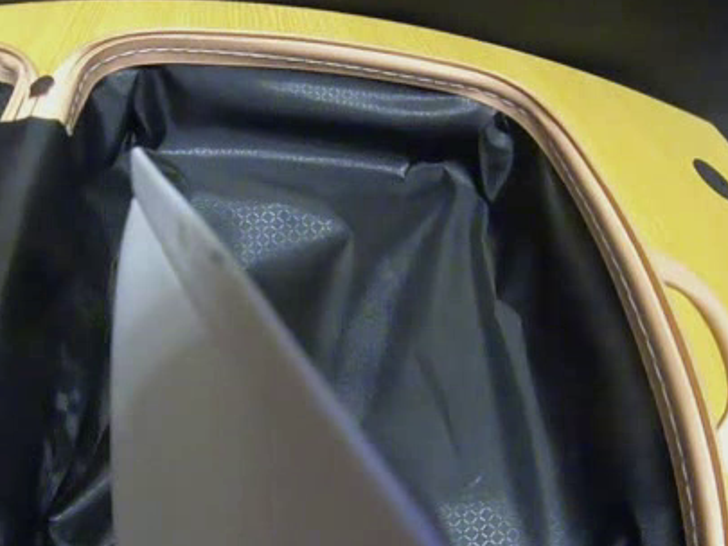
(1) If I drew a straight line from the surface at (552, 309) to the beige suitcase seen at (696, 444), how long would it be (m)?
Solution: Roughly 0.087 metres in a straight line.
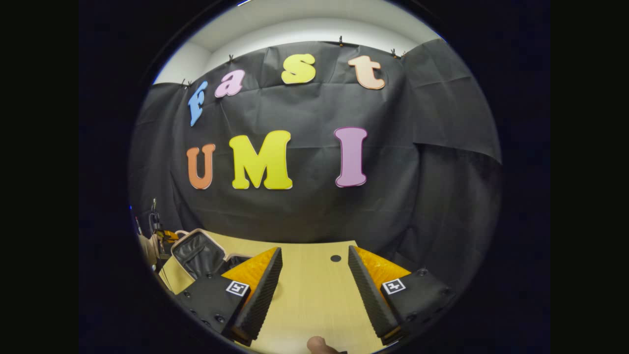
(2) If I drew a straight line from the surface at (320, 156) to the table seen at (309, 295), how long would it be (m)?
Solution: Roughly 0.697 metres in a straight line.
